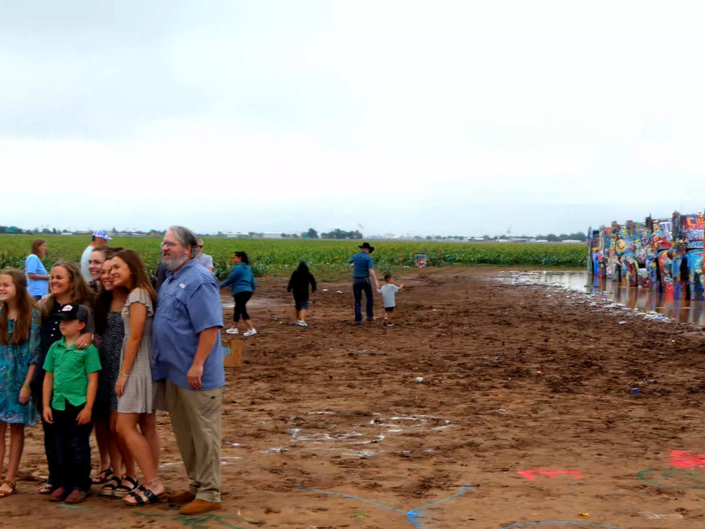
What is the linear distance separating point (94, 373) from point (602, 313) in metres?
16.9

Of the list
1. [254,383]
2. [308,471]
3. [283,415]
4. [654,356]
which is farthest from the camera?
[654,356]

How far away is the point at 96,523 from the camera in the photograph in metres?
4.62

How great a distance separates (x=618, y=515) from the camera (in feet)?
15.7

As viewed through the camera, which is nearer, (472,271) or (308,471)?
(308,471)

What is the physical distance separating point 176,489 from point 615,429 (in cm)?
413

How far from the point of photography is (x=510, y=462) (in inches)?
239

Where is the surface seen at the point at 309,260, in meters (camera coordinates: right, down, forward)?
(-2.38, -0.23, 43.34)

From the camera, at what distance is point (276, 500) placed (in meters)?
5.07

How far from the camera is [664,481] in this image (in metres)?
5.53

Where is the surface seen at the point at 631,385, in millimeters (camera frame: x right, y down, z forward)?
(3493, 1506, 9576)

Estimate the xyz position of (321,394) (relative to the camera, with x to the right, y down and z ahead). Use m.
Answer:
(-0.35, 1.48, 8.87)

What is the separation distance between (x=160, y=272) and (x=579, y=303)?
1904 cm

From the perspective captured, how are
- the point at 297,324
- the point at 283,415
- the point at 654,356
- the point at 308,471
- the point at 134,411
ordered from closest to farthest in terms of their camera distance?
the point at 134,411
the point at 308,471
the point at 283,415
the point at 654,356
the point at 297,324

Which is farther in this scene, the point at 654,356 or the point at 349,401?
the point at 654,356

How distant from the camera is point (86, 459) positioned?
16.7 feet

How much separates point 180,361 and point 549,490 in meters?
2.65

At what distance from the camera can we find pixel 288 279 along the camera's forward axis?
102ft

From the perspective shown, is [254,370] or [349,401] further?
[254,370]

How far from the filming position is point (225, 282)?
13.0 meters

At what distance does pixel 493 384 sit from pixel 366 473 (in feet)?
13.7

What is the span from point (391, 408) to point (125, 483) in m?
3.48

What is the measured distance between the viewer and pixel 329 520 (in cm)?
469
